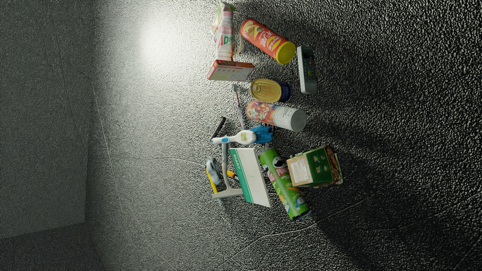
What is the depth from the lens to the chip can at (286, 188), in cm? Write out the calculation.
Edges: (265, 149), (303, 217)
Real span across the view ≈ 24.7 cm
Span in pixels = sqrt((303 - 265)^2 + (217 - 149)^2) = 78 px
Focal length ≈ 350 px
Distance from the camera = focal length * real span / span in pixels = 350 * 24.7 / 78 = 110.8 cm
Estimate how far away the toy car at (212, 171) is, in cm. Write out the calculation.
Edges: (208, 157), (217, 185)
Real span across the view ≈ 12.2 cm
Span in pixels = sqrt((217 - 208)^2 + (185 - 157)^2) = 29 px
Distance from the camera = focal length * real span / span in pixels = 350 * 12.2 / 29 = 147.2 cm
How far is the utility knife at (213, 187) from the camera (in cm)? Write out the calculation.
Edges: (206, 168), (220, 205)
Real span across the view ≈ 17.0 cm
Span in pixels = sqrt((220 - 206)^2 + (205 - 168)^2) = 40 px
Distance from the camera = focal length * real span / span in pixels = 350 * 17.0 / 40 = 148.8 cm
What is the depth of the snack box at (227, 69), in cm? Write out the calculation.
Edges: (209, 69), (252, 72)
Real span across the view ≈ 14.7 cm
Span in pixels = sqrt((252 - 209)^2 + (72 - 69)^2) = 43 px
Distance from the camera = focal length * real span / span in pixels = 350 * 14.7 / 43 = 119.7 cm
